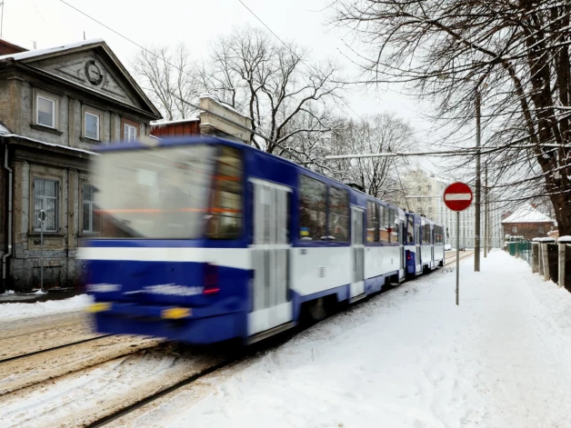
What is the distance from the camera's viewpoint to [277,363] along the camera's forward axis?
613cm

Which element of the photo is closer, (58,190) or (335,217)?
(335,217)

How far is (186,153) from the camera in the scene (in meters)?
6.06

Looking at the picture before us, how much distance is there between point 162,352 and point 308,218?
10.6 feet

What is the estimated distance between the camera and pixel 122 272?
20.4ft

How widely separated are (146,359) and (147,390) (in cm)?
137

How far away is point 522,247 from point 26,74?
35461 mm

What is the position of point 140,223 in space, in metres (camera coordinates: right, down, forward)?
(-1.92, 0.12, 6.24)

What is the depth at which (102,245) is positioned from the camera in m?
6.44

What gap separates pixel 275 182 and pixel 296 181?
850mm

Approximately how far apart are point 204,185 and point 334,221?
436cm

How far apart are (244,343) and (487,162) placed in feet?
20.0

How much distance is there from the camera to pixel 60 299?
14.1 metres

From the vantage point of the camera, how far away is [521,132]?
28.5 ft

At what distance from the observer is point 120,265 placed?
6.25 m

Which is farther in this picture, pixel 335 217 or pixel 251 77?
pixel 251 77

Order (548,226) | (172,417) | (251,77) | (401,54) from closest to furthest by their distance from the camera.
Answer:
(172,417), (401,54), (251,77), (548,226)

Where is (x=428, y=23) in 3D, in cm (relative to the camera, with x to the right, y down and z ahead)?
(193, -257, 640)

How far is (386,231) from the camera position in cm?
1466

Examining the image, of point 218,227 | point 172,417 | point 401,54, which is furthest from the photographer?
point 401,54

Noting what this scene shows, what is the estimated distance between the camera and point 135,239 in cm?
621

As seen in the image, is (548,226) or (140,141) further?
(548,226)

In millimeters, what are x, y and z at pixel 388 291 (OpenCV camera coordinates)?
(3378, 2530, 15556)
